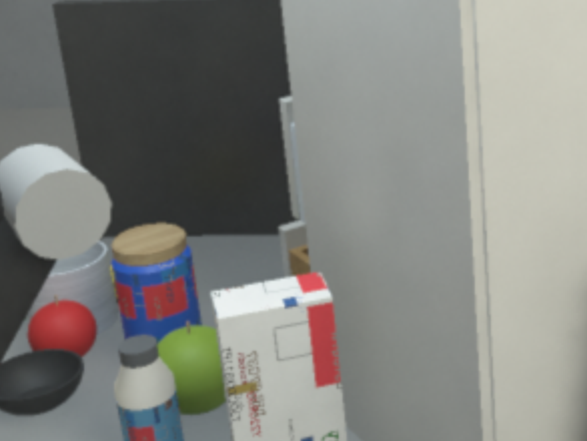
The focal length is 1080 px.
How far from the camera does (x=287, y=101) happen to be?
956 mm

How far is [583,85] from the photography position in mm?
692

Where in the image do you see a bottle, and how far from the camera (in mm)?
[149,411], 902 mm

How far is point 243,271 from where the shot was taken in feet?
4.180

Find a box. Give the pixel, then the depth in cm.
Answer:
(281, 389), 80.8 cm

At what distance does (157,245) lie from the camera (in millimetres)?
1033

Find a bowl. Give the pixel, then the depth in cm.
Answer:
(35, 379), 108.5 cm

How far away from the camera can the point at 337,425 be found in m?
0.828
